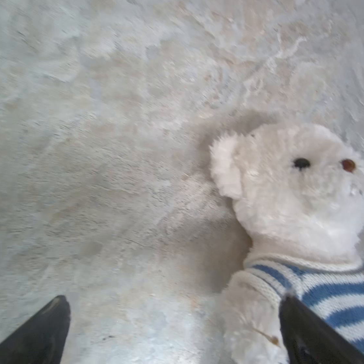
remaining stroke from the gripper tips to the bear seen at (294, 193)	3.4 inches
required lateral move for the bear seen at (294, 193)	right
